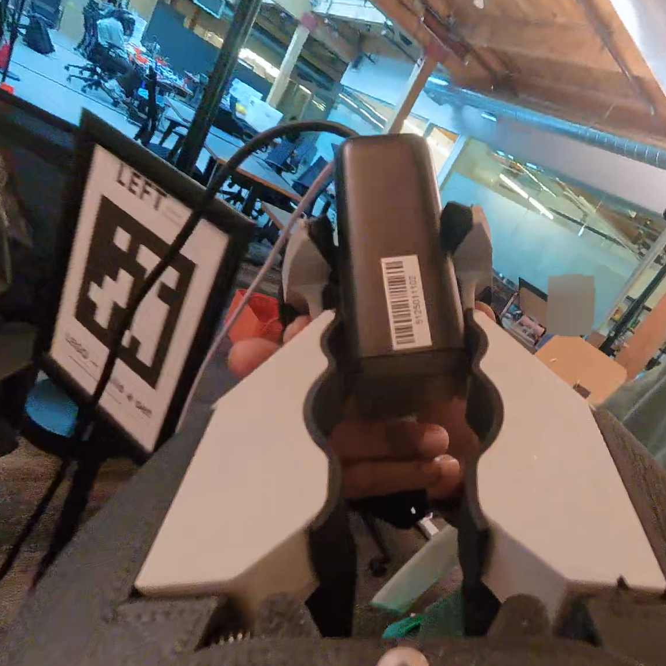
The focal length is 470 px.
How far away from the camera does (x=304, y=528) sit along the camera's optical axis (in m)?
0.07

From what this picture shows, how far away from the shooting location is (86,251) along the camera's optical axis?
0.56m

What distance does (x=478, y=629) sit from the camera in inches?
8.86

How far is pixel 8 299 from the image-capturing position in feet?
3.25

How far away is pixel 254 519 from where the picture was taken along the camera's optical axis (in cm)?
7.3

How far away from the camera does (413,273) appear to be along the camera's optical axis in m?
0.12

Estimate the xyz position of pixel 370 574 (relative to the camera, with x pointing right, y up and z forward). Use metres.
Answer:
(0.160, -0.926, 1.719)

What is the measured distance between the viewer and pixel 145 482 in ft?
0.27

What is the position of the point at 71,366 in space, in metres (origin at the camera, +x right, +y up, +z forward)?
(-0.296, -0.045, 0.604)

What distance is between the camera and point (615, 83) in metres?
4.50

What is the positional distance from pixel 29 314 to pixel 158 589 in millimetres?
1128

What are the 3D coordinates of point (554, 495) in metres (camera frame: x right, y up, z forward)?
(0.036, -0.027, 0.069)

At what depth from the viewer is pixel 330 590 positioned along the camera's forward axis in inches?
10.91
